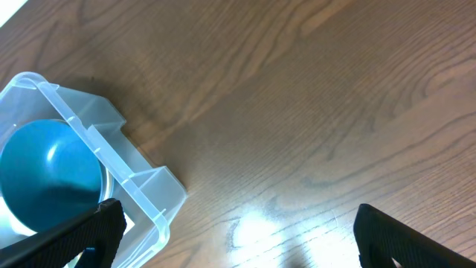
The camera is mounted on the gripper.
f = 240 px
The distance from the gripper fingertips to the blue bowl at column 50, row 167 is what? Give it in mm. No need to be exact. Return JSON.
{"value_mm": 442}

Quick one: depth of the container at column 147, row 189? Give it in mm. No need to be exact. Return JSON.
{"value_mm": 314}

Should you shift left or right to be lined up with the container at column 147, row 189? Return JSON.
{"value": "left"}

